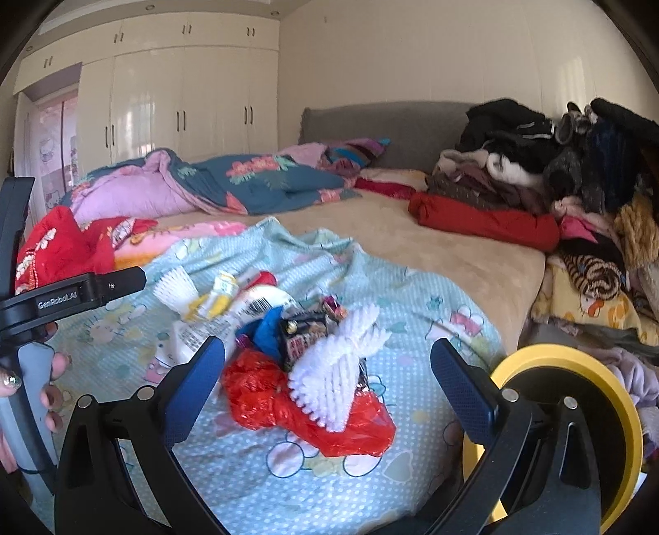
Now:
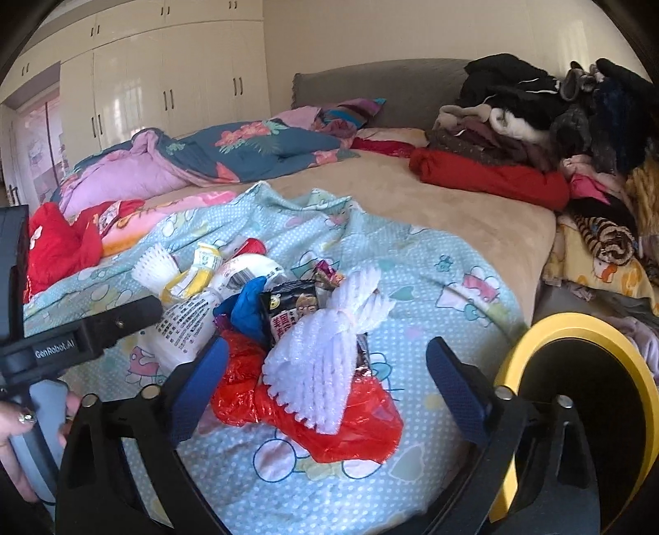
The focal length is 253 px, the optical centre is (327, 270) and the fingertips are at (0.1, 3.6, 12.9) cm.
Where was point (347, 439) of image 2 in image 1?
[350, 438]
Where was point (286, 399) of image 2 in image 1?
[305, 400]
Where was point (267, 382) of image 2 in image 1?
[291, 386]
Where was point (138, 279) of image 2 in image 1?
[159, 296]
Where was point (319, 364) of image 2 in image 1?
[329, 377]
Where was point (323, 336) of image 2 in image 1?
[333, 355]
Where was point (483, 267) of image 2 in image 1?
[469, 306]
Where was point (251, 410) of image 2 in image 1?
[270, 414]
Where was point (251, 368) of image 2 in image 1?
[271, 380]
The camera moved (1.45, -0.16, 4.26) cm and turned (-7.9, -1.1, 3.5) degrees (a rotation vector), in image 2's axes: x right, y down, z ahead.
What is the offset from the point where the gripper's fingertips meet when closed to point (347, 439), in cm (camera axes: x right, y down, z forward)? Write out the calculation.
Match in image 1: (350, 438)
Lens distortion: large, but it has little effect on this depth
Corrected for the turn = (350, 438) rotated by (7.9, 1.1, -3.5) degrees = (361, 390)
Disparity in y = 390 - 439 = -49 px
Pixels from centre = 390 - 270 = 120 px
Depth = (focal length * move down - pixels from centre * move ahead) / disparity = (253 * (-0.16) - 120 * 4.26) / (-49) = (-40.48 - 511.2) / (-49) = -551.68 / (-49) = 11.3 cm
Right of the camera: about 1.0 cm
Down from the camera: about 9.1 cm
From the fingertips = (right, down, depth) - fingertips = (1.0, 9.1, 11.3) - (0.1, 3.6, 12.9) = (0.9, 5.5, -1.6) cm
Between the fingers? no
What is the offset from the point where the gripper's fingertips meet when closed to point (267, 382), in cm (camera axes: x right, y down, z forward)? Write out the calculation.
Match in image 1: (291, 386)
Lens distortion: small
Corrected for the turn = (291, 386) rotated by (7.9, 1.1, -3.5) degrees = (303, 348)
Disparity in x = 303 - 267 = 36 px
Pixels from centre = 303 - 327 = -24 px
Depth = (focal length * move right - pixels from centre * move ahead) / disparity = (253 * 1.45 - (-24) * 4.26) / 36 = (366.85 - (-102.24)) / 36 = 469.09 / 36 = 13.0 cm
Right of the camera: about -3.4 cm
Down from the camera: about 6.3 cm
From the fingertips = (right, down, depth) - fingertips = (-3.4, 6.3, 13.0) - (0.1, 3.6, 12.9) = (-3.5, 2.7, 0.1) cm
Between the fingers? no
